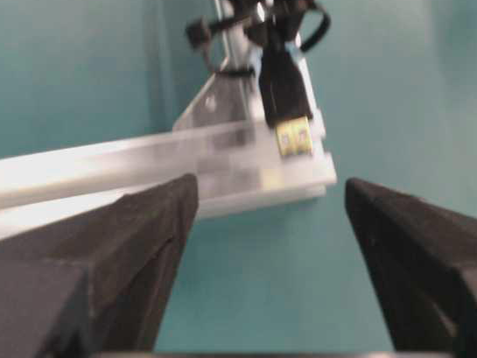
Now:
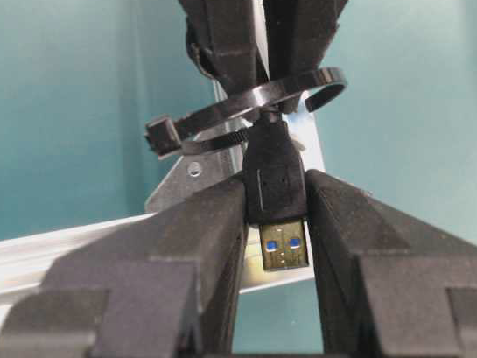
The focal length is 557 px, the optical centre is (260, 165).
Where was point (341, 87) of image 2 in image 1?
[328, 22]
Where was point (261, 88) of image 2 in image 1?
[269, 7]
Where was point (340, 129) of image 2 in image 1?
[326, 85]
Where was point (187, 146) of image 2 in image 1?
[209, 68]
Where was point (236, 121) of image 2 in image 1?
[247, 59]
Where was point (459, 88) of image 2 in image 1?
[422, 56]
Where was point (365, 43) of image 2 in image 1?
[345, 19]
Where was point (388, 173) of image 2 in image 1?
[366, 121]
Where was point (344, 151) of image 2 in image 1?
[330, 103]
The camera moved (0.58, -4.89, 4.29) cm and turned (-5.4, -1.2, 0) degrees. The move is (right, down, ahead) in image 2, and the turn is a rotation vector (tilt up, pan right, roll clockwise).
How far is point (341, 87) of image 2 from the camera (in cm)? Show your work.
Match in image 1: (328, 22)
Lens distortion: small
With the camera's turn undone = (328, 22) rotated by (5.4, 1.2, 0) degrees = (342, -36)
Parallax in y = -36 - 87 = -123 px
Pixels from centre = -36 - 165 = -201 px
Depth = (focal length × move down - pixels from centre × move ahead) / parallax = (557 × (-4.89) - (-201) × 4.29) / (-123) = (-2723.73 - (-862.29)) / (-123) = -1861.44 / (-123) = 15.1 cm
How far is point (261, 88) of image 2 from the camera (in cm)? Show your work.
Match in image 1: (269, 7)
Lens distortion: small
With the camera's turn undone = (269, 7) rotated by (5.4, 1.2, 0) degrees = (281, -52)
Parallax in y = -52 - 88 = -140 px
Pixels from centre = -52 - 165 = -217 px
Depth = (focal length × move down - pixels from centre × move ahead) / parallax = (557 × (-4.89) - (-217) × 4.29) / (-140) = (-2723.73 - (-930.93)) / (-140) = -1792.8 / (-140) = 12.8 cm
